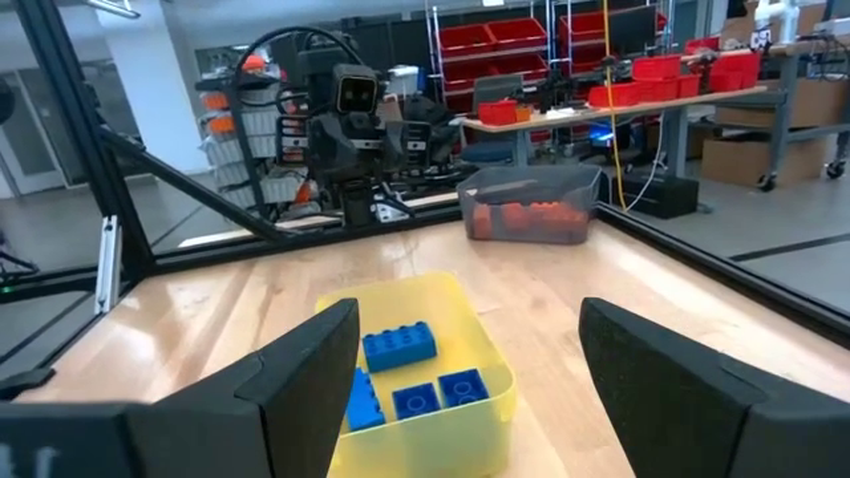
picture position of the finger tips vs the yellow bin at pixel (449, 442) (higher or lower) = higher
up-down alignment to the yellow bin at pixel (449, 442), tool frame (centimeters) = 14 down
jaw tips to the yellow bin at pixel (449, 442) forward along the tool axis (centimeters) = 9
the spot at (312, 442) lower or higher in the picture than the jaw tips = lower
